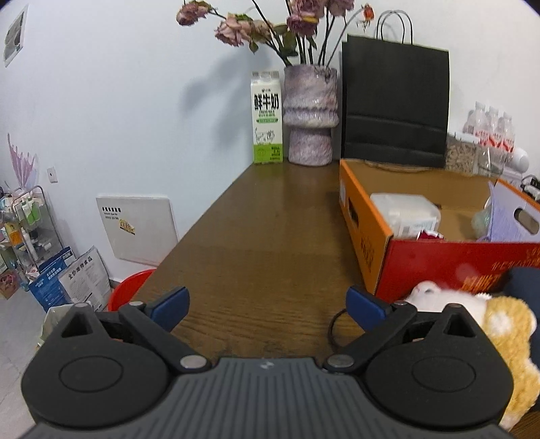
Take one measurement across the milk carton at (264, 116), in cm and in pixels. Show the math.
Physical span: about 7.3 cm
Edges: (251, 117), (282, 116)
Apparent span = sqrt((282 - 251)^2 + (117 - 116)^2) = 31 px
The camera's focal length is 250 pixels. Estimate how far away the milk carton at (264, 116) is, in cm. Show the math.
Depth = focal length * physical span / apparent span = 250 * 7.3 / 31 = 58.9 cm
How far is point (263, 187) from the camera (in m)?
0.47
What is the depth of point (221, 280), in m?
0.24
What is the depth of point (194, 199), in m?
0.84
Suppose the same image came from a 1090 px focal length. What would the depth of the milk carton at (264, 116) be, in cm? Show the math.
Depth = focal length * physical span / apparent span = 1090 * 7.3 / 31 = 256.7 cm
